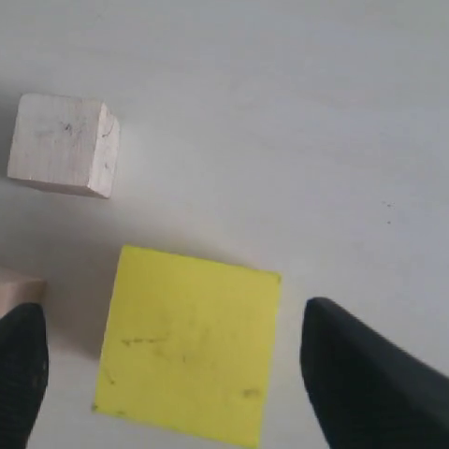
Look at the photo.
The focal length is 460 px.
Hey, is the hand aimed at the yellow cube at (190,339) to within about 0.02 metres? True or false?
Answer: False.
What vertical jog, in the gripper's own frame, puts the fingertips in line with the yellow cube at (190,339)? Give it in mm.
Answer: down by 29
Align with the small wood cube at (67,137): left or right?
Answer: left
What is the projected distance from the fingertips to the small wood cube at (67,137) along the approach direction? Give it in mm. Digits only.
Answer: 104
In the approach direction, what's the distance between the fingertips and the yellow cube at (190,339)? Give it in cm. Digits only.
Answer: 3.9
